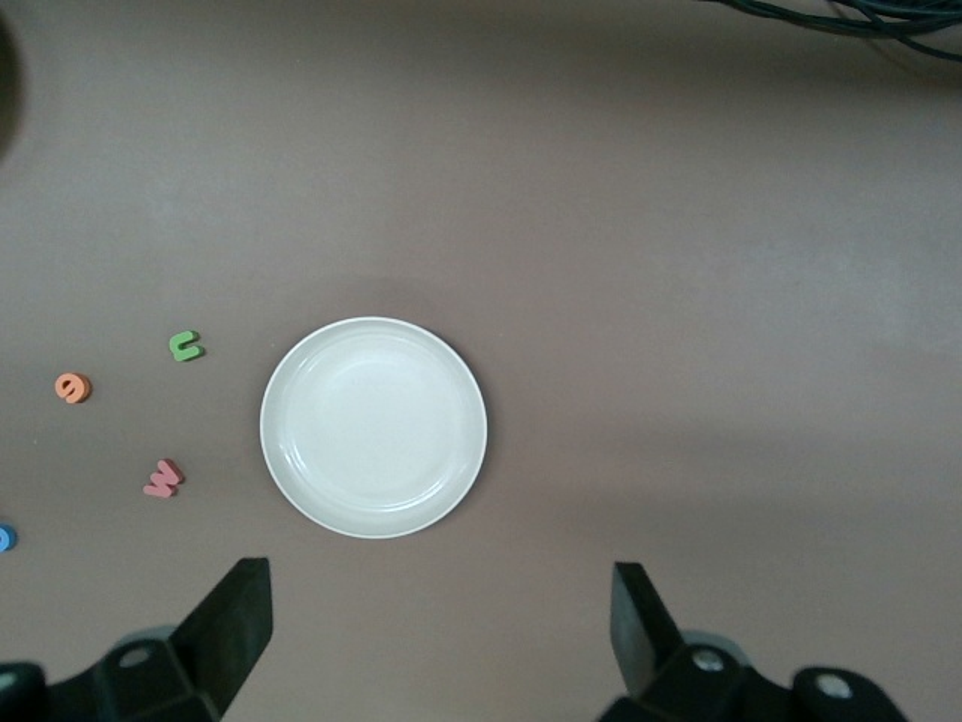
From the wrist camera view, how far is the plate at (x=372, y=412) from the fingertips? The plate is 37.6cm away.
